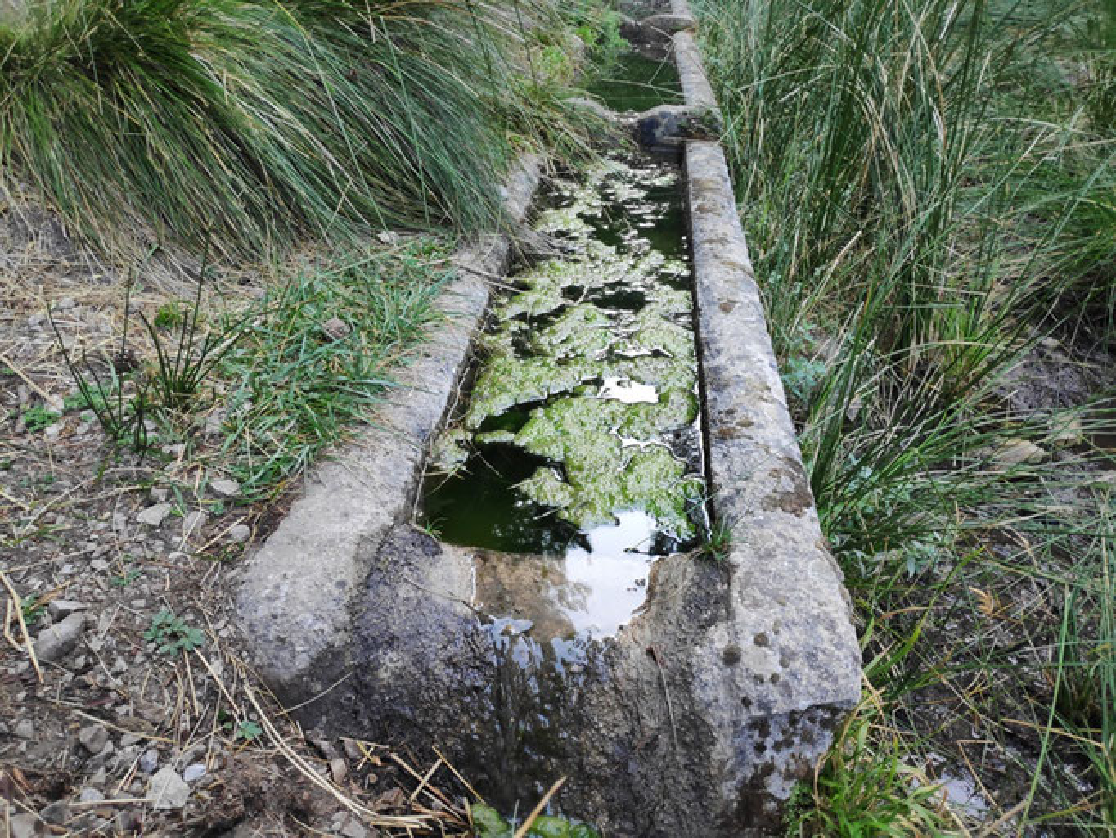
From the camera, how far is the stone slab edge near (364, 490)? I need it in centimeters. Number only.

156.5

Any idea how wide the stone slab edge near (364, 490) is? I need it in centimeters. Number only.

14.9

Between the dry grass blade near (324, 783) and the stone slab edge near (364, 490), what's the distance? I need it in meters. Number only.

0.427

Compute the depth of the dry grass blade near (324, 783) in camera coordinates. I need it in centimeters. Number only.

135.8

